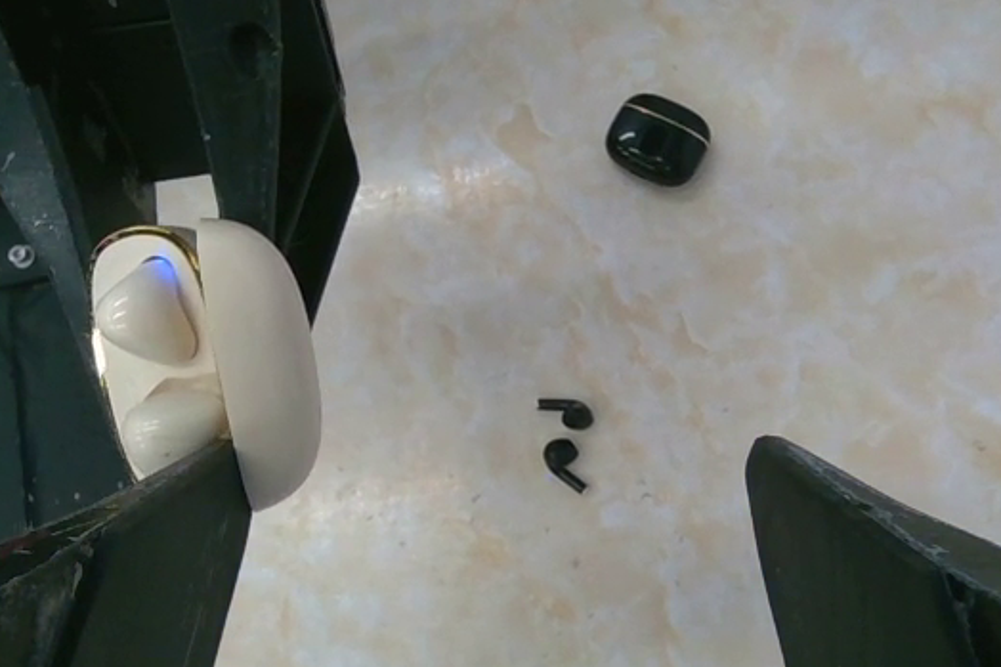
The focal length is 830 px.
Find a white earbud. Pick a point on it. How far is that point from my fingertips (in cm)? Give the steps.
Where the fingertips would meet: pixel (500, 456), depth ≈ 14.9 cm
White earbud: pixel (142, 322), depth ≈ 14.3 cm
Forward = object depth - fingertip depth = 14.3 - 14.9 = -0.6 cm
Right of the fingertips ≈ -6.2 cm
Down from the fingertips ≈ -2.4 cm
Distance = sqrt(forward^2 + right^2 + down^2) = sqrt((-0.6)^2 + (-6.2)^2 + (-2.4)^2) = 6.7 cm
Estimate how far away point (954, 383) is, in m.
0.430
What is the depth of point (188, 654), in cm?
11.8
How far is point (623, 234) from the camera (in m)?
0.460
